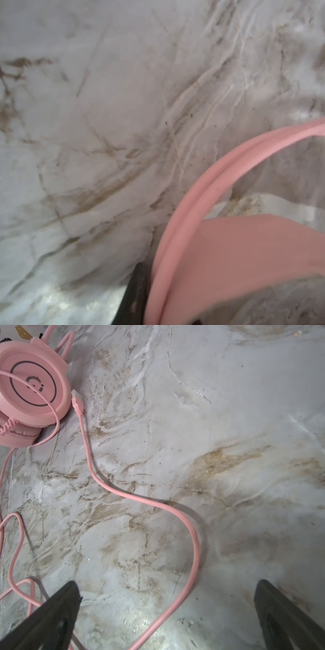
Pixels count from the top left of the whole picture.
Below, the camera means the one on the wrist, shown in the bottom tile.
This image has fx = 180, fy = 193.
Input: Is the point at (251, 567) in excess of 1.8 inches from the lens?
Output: Yes.
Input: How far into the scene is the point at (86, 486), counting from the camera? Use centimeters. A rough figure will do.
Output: 22 centimeters.
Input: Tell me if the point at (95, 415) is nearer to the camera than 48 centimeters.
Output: Yes.
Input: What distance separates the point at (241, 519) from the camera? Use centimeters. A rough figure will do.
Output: 12 centimeters.
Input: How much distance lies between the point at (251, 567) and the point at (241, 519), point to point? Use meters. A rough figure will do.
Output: 0.03 meters.
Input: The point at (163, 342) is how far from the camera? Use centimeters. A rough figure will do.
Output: 22 centimeters.
